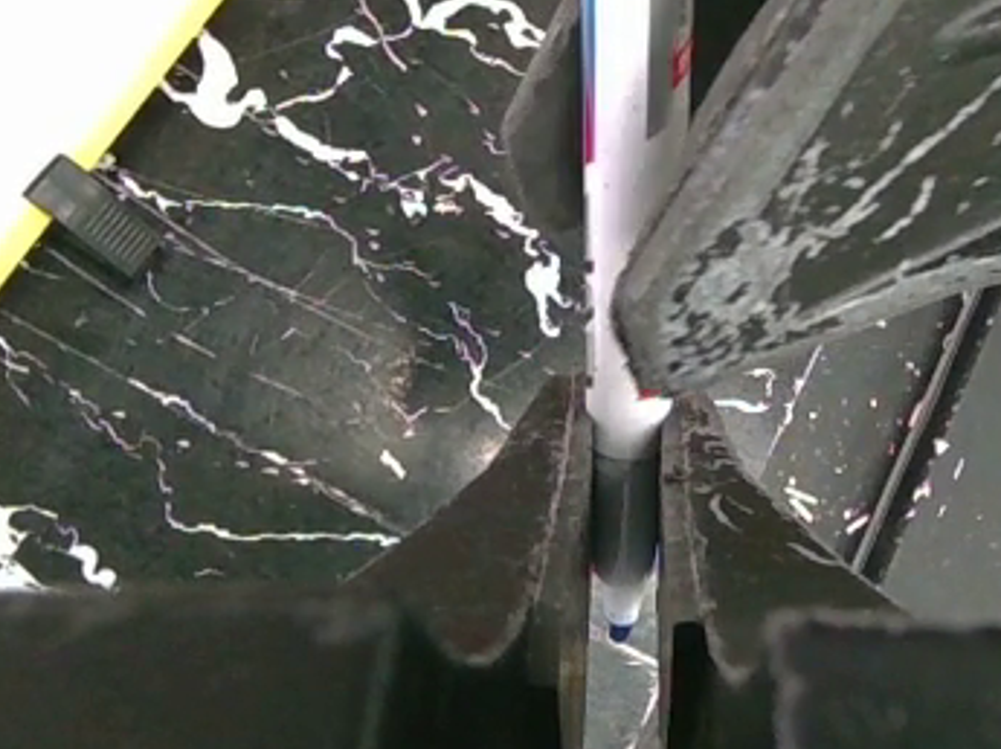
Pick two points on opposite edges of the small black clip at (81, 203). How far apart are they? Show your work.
True size ≈ 3.1 cm
Endpoints: (45, 171), (149, 264)
Size in the image = √((149 − 45)² + (264 − 171)²) = 140 px
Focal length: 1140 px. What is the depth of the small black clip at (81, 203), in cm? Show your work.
Depth = focal length × true size / size in the image = 1140 × 3.1 / 140 = 25.2 cm
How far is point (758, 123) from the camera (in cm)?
8.5
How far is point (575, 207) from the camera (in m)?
0.122
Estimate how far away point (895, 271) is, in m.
0.098
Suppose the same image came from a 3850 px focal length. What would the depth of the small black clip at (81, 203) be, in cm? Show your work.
Depth = focal length × true size / size in the image = 3850 × 3.1 / 140 = 85.2 cm
